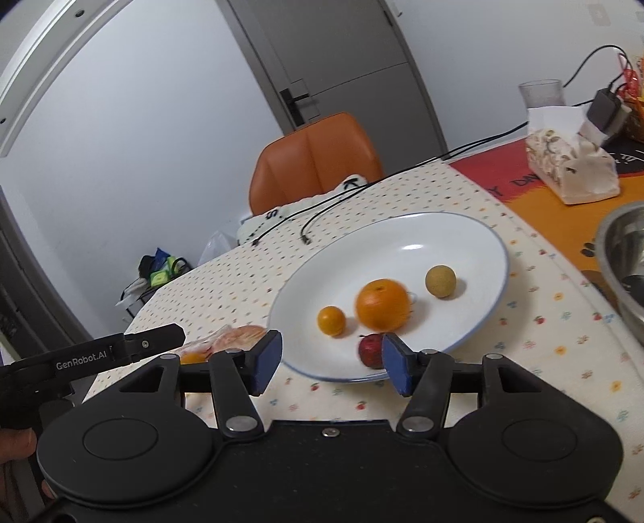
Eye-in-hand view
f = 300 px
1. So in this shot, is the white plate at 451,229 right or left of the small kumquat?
Right
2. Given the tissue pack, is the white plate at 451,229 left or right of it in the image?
Left
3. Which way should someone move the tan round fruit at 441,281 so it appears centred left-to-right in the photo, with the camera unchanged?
Left
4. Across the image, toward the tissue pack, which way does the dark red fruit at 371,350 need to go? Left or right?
Right
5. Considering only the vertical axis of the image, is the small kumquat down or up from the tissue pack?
Down
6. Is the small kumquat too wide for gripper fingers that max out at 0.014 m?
Yep
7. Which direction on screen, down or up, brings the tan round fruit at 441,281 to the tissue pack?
Up
